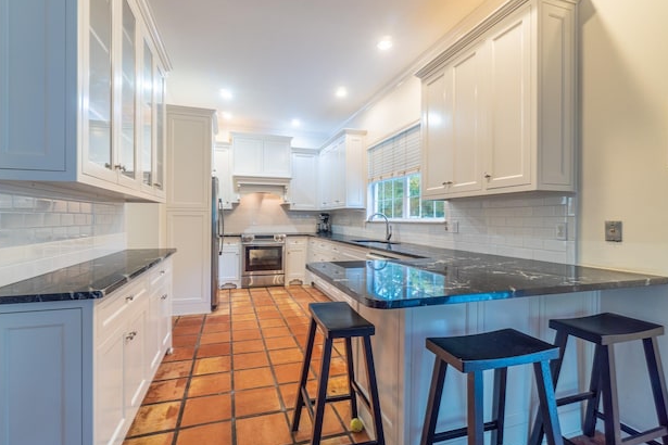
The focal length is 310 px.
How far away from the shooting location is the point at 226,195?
17.7ft

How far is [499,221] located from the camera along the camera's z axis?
7.84 ft

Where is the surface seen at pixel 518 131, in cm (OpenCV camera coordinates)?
(111, -54, 187)

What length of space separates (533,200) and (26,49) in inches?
109

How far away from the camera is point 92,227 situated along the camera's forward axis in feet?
7.10

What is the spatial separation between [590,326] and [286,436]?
5.26 feet

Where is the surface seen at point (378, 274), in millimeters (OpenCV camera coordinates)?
(228, 265, 1604)

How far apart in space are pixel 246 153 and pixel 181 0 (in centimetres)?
293

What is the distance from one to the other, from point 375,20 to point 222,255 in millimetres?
3905

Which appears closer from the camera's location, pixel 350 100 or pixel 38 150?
pixel 38 150

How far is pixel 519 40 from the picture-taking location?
1854 millimetres

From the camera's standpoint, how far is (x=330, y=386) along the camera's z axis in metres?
2.16

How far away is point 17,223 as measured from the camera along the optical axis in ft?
4.71

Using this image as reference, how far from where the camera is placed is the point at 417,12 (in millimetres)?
2583

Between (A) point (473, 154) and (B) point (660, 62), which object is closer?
(B) point (660, 62)

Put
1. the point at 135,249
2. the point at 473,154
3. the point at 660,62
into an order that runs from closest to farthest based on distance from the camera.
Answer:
1. the point at 660,62
2. the point at 473,154
3. the point at 135,249

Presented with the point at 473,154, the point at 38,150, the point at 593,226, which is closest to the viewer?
the point at 38,150

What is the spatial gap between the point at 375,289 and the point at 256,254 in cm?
411

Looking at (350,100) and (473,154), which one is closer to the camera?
(473,154)

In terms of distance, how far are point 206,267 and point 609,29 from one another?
402 cm

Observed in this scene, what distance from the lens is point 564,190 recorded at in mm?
1831

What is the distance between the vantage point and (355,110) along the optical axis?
4888 millimetres

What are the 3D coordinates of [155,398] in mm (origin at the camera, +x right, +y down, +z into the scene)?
(-1158, 1145, 2013)
